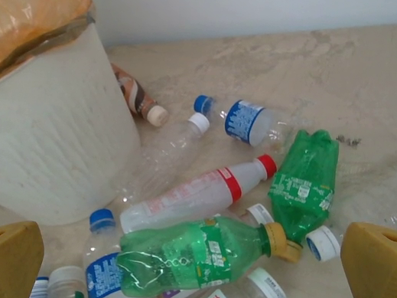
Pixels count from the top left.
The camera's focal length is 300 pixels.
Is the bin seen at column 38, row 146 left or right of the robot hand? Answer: left
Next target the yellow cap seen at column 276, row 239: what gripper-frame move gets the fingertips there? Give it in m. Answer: 0.080 to the right, 0.149 down, 0.139 forward
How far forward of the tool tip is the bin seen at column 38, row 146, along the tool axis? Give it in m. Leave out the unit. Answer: 0.189
